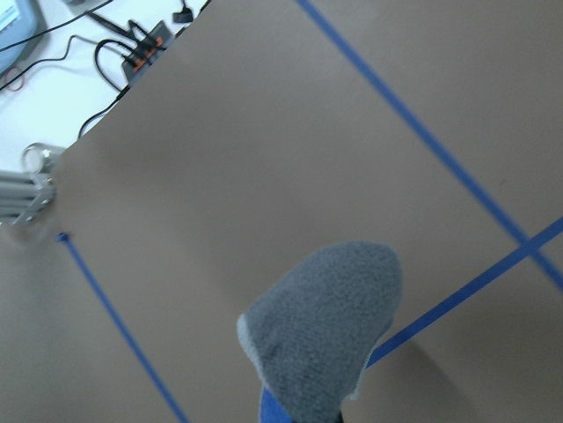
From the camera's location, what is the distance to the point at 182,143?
0.460 metres

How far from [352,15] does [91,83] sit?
43.0cm

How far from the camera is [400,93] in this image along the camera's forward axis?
0.388 metres

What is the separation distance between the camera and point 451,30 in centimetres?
37.5

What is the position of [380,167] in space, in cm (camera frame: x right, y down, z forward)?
(9.4, -4.1, 39.3)

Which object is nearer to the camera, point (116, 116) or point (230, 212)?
point (230, 212)

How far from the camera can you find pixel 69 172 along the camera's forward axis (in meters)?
0.506

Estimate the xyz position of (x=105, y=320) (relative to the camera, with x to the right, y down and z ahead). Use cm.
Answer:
(-21.4, 13.2, 48.9)

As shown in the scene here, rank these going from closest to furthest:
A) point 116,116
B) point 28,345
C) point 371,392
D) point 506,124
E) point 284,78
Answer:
point 506,124 < point 371,392 < point 284,78 < point 116,116 < point 28,345

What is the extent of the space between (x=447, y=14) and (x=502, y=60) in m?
0.066

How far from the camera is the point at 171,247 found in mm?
462

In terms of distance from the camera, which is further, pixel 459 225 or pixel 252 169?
pixel 252 169

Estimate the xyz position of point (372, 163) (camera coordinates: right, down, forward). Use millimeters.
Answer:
(87, -45, 395)

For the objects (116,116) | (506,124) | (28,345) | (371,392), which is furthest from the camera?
(28,345)

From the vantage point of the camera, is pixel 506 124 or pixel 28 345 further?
pixel 28 345

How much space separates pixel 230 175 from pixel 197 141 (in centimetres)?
5.6

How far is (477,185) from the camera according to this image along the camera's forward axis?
1.199 ft

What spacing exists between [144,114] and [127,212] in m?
0.118

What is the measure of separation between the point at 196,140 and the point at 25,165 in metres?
0.322

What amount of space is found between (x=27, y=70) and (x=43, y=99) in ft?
0.205

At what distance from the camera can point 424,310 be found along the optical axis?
14.86 inches

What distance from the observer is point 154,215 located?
0.470m

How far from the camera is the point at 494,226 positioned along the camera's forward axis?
0.361m
